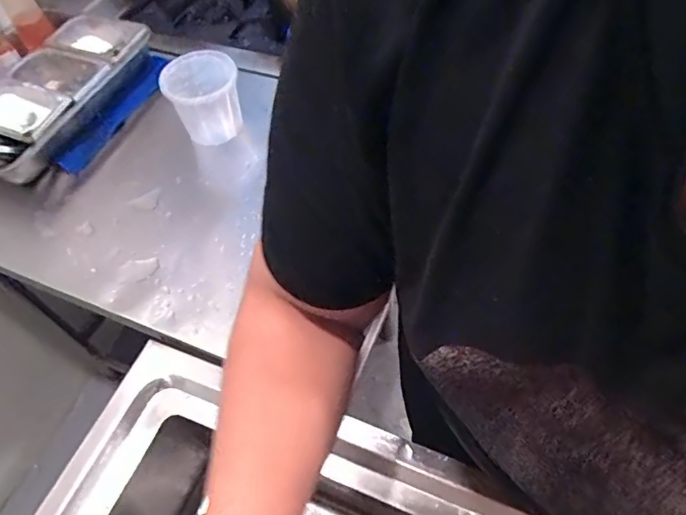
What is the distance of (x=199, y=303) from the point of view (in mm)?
660

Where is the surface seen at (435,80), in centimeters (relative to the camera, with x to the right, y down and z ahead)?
(3.6, -6.9, 19.9)

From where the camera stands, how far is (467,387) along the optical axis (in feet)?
0.93

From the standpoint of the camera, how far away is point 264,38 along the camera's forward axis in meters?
1.00

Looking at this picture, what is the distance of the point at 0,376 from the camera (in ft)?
3.75

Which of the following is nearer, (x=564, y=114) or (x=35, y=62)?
(x=564, y=114)

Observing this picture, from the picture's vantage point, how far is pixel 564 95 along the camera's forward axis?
175 millimetres

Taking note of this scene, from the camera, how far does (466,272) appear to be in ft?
0.76

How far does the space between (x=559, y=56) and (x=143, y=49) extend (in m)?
0.91

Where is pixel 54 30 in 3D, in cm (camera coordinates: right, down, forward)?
(-52.6, -41.5, 92.6)

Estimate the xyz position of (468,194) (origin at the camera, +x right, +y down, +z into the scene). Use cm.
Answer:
(5.2, -2.6, 20.8)

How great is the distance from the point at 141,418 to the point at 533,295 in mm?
540

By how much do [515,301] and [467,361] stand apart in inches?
2.16

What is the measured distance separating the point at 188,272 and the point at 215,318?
0.09m

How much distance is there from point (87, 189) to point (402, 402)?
59.6 cm

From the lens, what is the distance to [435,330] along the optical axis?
26.7cm

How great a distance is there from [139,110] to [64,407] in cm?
80.2

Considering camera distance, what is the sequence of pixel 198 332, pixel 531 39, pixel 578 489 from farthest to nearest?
pixel 198 332 → pixel 578 489 → pixel 531 39

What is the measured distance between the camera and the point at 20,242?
0.71 meters

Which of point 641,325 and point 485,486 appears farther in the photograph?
point 485,486

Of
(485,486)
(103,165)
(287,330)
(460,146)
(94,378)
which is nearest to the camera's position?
(460,146)

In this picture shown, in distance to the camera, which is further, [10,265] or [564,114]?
[10,265]

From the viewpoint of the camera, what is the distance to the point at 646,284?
0.17 metres
